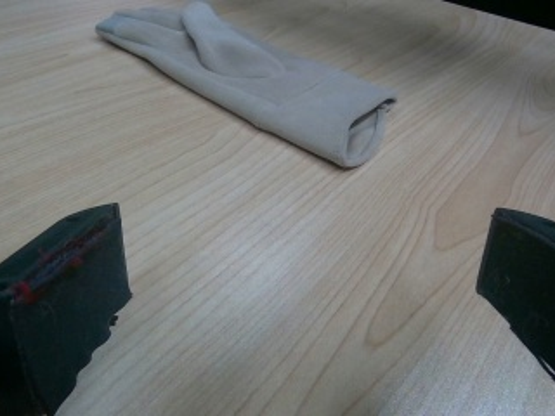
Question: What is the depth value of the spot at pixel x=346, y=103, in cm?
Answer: The spot at pixel x=346, y=103 lies at roughly 24.9 centimetres from the camera.

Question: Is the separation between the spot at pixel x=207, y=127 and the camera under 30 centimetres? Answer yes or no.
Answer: Yes.

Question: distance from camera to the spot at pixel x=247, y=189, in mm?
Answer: The range from the camera to the spot at pixel x=247, y=189 is 183 millimetres.

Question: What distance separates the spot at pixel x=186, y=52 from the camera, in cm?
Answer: The distance from the camera to the spot at pixel x=186, y=52 is 28.1 centimetres.

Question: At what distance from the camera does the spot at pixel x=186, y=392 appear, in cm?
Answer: The range from the camera to the spot at pixel x=186, y=392 is 11.4 centimetres.

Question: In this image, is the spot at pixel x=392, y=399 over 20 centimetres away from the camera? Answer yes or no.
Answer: No.

